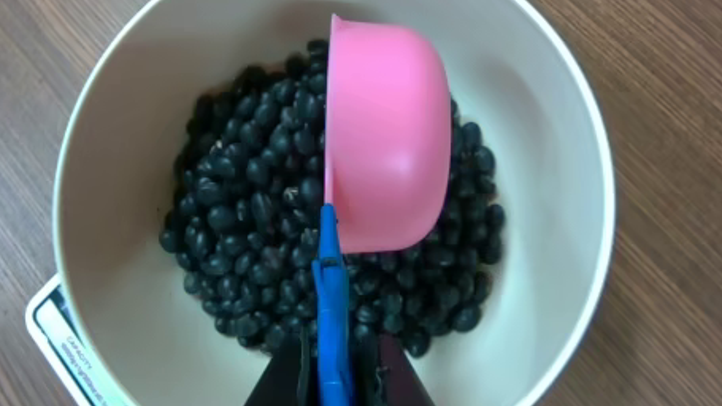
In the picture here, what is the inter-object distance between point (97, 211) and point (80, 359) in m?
0.107

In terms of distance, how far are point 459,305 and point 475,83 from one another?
0.083 metres

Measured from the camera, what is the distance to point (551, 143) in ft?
0.549

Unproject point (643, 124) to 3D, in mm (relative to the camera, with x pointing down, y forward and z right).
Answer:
(-37, 245, 134)

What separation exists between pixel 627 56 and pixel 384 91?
17.2 centimetres

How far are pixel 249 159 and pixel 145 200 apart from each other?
0.138 ft

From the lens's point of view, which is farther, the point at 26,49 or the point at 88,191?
the point at 26,49

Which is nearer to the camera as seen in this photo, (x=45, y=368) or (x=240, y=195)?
(x=240, y=195)

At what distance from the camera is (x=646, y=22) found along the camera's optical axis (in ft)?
0.822

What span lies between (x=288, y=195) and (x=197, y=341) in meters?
0.062

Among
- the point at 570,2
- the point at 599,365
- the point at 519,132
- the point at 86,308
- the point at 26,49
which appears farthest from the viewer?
the point at 26,49

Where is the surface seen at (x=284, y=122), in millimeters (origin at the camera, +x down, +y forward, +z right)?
(-31, 199, -30)

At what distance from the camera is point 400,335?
0.653ft

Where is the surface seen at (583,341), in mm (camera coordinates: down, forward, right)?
(62, 236, 99)

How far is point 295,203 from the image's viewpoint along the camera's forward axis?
0.644 ft

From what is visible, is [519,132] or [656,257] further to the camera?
[656,257]

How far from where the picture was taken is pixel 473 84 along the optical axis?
195mm

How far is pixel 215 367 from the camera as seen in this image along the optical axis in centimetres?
18.2

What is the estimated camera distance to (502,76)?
6.99 inches

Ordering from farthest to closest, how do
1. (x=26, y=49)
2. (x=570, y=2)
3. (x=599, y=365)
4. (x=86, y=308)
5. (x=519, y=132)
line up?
(x=26, y=49) > (x=570, y=2) > (x=599, y=365) > (x=519, y=132) > (x=86, y=308)

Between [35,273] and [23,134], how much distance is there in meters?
0.078

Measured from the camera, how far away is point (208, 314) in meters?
0.198

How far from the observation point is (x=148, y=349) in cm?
16.6
